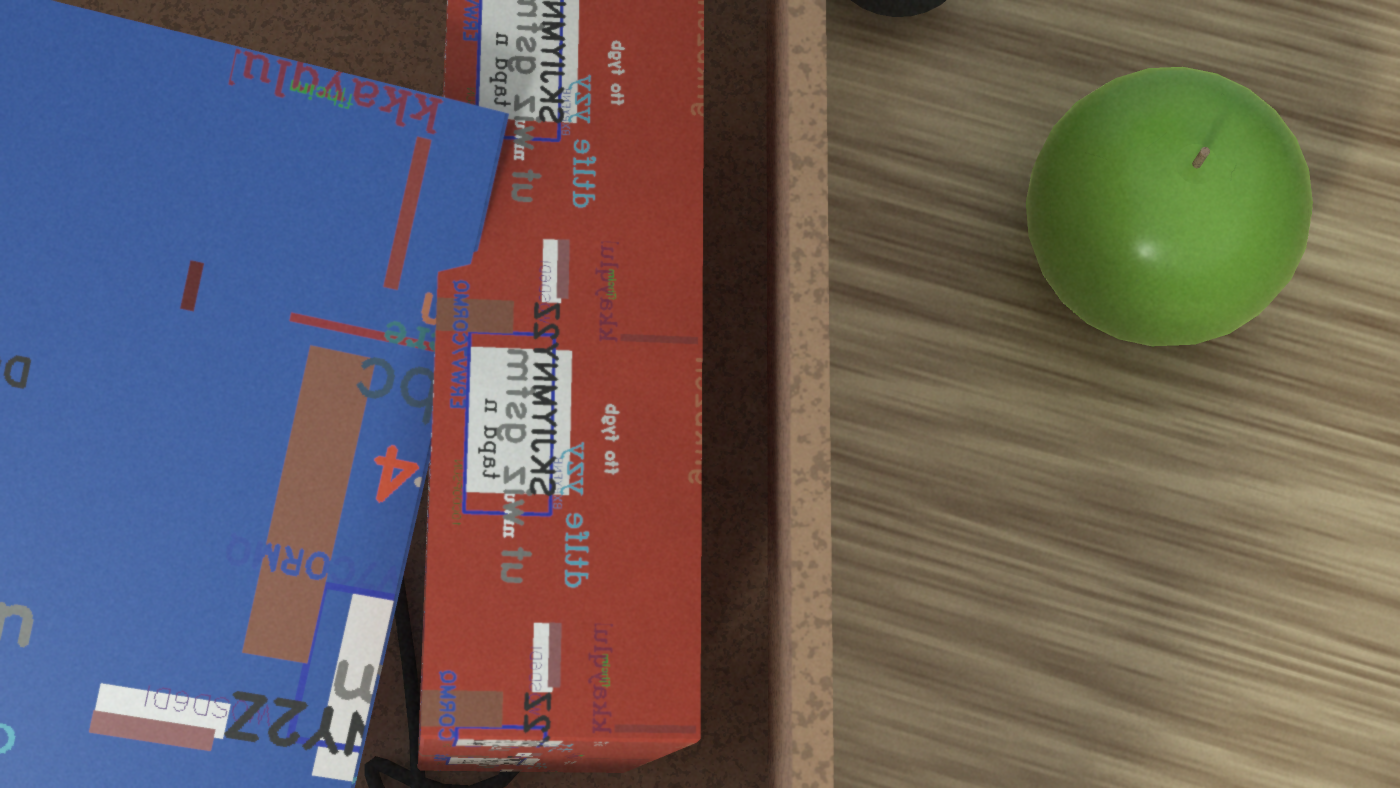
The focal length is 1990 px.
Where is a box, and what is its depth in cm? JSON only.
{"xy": [570, 399], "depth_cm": 44.8}
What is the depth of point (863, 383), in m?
0.613
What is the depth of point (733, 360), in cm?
61.2
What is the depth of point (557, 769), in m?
0.563
